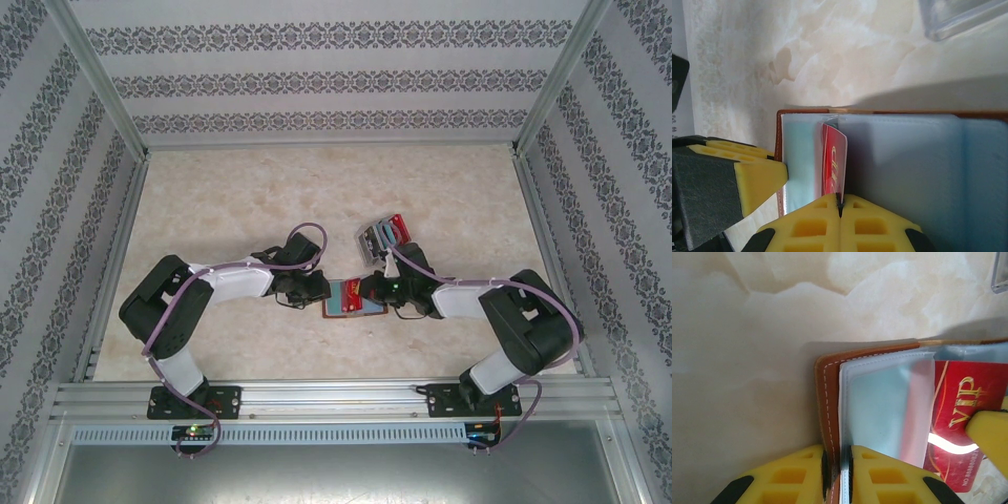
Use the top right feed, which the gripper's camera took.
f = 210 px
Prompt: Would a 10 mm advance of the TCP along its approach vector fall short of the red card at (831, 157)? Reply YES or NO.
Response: YES

